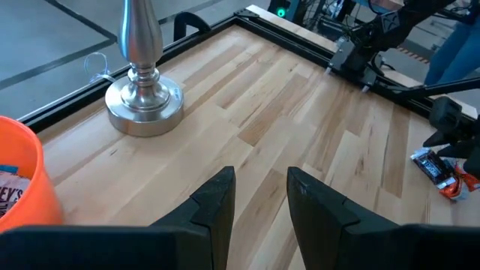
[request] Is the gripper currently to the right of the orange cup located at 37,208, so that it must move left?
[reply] Yes.
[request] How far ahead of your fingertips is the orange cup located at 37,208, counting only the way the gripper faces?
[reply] 0.091 metres from the fingertips.
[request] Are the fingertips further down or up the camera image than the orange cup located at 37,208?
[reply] The fingertips are further up in the camera image.
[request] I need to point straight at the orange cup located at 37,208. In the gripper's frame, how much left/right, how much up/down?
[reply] Move the gripper 0.201 metres to the left and 0.085 metres down.
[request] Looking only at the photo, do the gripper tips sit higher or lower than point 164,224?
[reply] In the photo, the gripper tips appear higher than point 164,224.
